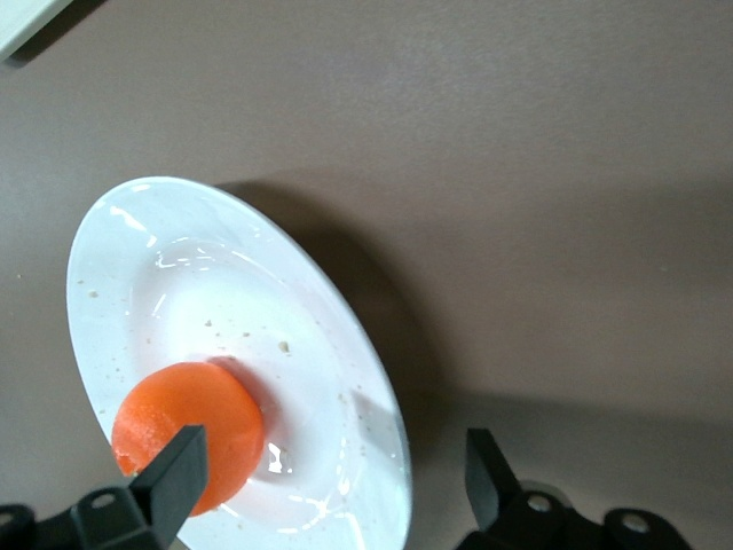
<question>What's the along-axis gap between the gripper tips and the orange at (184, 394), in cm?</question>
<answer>Approximately 5.1 cm.</answer>
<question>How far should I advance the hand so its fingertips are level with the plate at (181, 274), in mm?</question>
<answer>Approximately 82 mm.</answer>
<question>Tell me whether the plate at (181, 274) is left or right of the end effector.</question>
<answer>Left.</answer>
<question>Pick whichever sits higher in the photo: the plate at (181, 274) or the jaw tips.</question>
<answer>The plate at (181, 274).</answer>
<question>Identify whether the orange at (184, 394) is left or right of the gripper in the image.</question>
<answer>Left.</answer>
